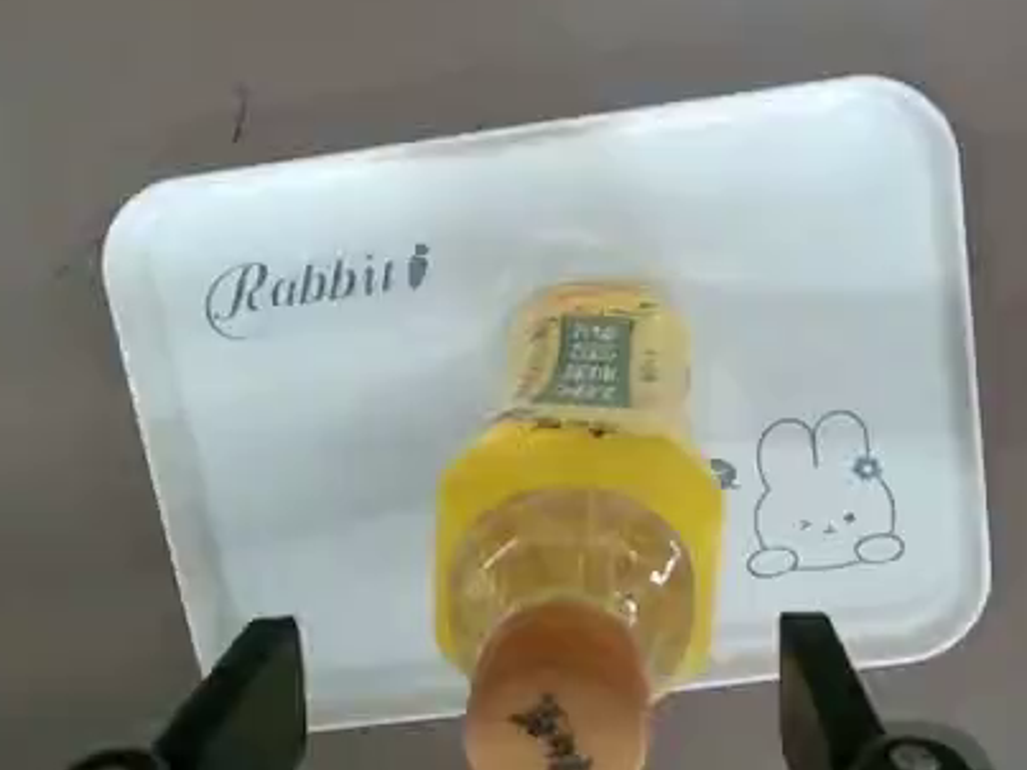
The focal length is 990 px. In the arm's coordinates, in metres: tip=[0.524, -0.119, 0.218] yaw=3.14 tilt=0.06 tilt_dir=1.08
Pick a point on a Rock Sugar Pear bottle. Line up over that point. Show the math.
Rock Sugar Pear bottle: pixel (567, 544)
Spot straight below the gripper: (549, 624)
Gap right in the picture ≈ 0.002 m
Gap up in the picture ≈ 0.004 m
Picture right, in the arm's axes = (cos(yaw), sin(yaw)) = (cos(3.14), sin(3.14)) = (-1.000, 0.002)
Picture up, in the arm's axes = (-sin(yaw), cos(yaw)) = (-0.002, -1.000)
Move = gap right · picture right + gap up · picture up = 0.002 · (-1.000, 0.002) + 0.004 · (-0.002, -1.000) = (-0.002, -0.004) m
New position = tip + move = (0.524, -0.119) + (-0.002, -0.004) = (0.522, -0.123) m
Distance to move = √((-0.002)² + (-0.004)²) = 0.004 m
Lined up already (within 0.02 m)? 0.004 < 0.02, so yes
